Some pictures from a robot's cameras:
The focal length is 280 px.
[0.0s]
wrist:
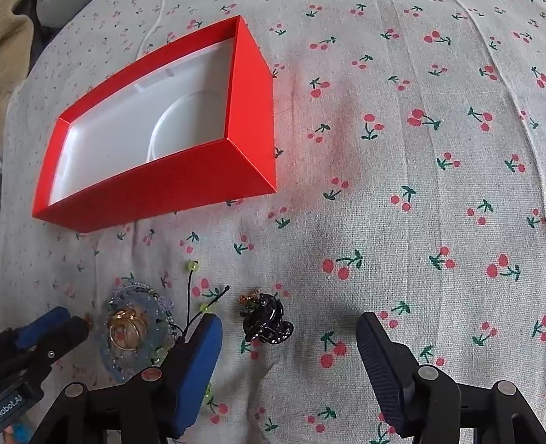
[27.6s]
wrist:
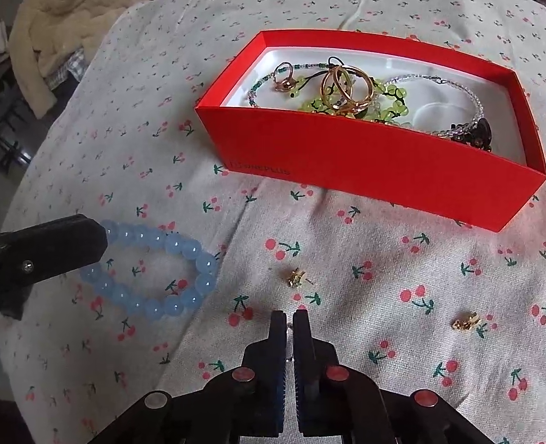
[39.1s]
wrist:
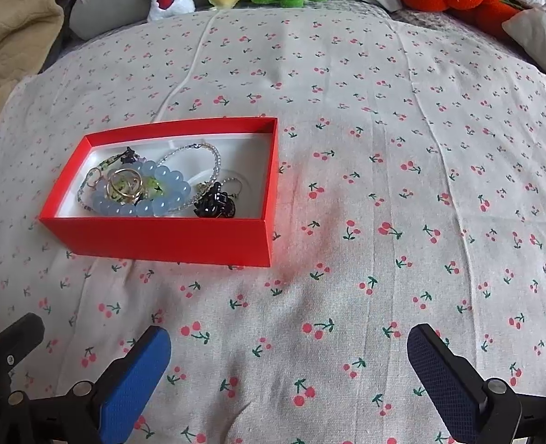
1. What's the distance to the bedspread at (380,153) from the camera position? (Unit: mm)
It's 238mm away.
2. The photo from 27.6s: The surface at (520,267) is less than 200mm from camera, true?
Yep.
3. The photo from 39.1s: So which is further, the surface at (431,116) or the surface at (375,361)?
the surface at (431,116)
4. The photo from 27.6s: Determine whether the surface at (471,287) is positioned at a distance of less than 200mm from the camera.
Yep.
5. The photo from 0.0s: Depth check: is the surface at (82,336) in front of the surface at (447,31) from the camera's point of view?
Nope.
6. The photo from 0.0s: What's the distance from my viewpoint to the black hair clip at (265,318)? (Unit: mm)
127mm.
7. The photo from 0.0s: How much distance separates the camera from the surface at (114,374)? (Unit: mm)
That's 161mm.
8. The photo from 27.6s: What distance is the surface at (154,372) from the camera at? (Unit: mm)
Looks like 130mm.
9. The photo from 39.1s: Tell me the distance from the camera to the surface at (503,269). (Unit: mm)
Estimated at 168mm.
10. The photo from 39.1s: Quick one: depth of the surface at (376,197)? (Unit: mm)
I'd estimate 213mm.
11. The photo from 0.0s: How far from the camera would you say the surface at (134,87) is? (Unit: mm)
I'd say 166mm.
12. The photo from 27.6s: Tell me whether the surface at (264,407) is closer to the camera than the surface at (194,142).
Yep.
